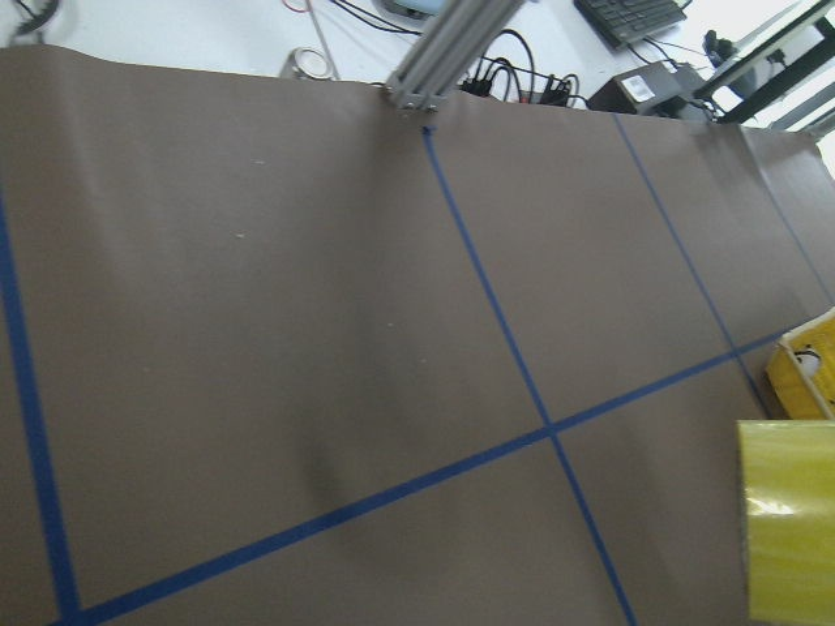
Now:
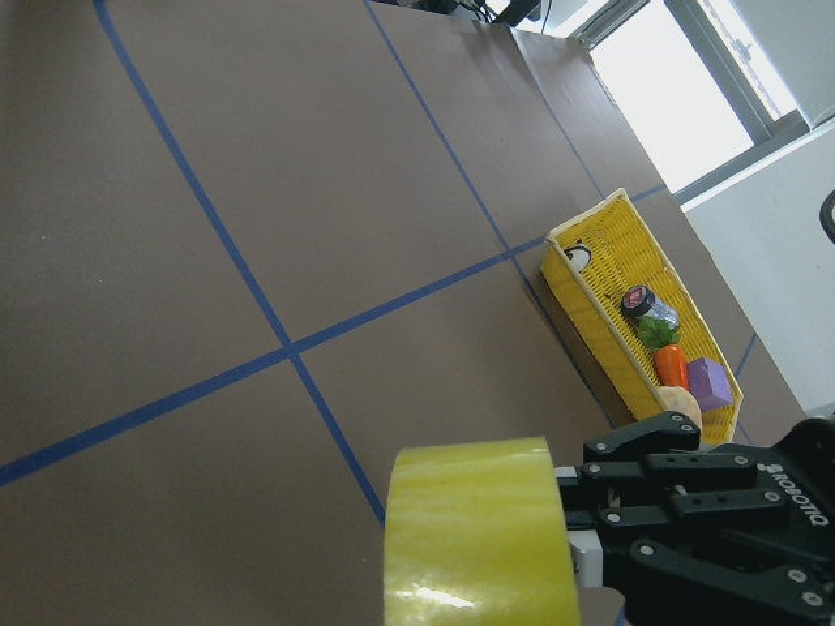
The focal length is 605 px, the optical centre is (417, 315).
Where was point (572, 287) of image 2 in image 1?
[800, 392]
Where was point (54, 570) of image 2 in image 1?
[395, 583]
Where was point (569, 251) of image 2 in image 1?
[798, 355]
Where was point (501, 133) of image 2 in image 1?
[730, 232]
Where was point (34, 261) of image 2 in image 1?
[386, 342]
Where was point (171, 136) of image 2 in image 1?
[470, 242]
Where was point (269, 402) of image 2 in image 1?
[536, 473]
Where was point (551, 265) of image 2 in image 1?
[779, 368]
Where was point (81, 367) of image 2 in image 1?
[413, 427]
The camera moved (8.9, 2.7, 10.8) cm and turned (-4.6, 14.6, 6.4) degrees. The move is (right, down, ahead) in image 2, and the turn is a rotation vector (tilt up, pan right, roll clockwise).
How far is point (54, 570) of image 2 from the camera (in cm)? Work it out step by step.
In image 1: (395, 583)
Lens distortion: small
With the camera's turn undone = (395, 583) rotated by (4.6, -14.6, -6.4) degrees = (267, 544)
Disparity in x = 267 - 54 = 213 px
Pixels from centre = 267 - 417 = -150 px
Depth = (focal length * move right - pixels from centre * move ahead) / disparity = (605 * 8.9 - (-150) * 10.8) / 213 = (5384.5 - (-1620)) / 213 = 7004.5 / 213 = 32.9 cm
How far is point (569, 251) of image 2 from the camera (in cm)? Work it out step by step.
In image 1: (798, 355)
Lens distortion: small
With the camera's turn undone = (798, 355) rotated by (4.6, -14.6, -6.4) degrees = (608, 275)
Disparity in x = 608 - 569 = 39 px
Pixels from centre = 608 - 417 = 191 px
Depth = (focal length * move right - pixels from centre * move ahead) / disparity = (605 * 8.9 - 191 * 10.8) / 39 = (5384.5 - 2062.8) / 39 = 3321.7 / 39 = 85.2 cm
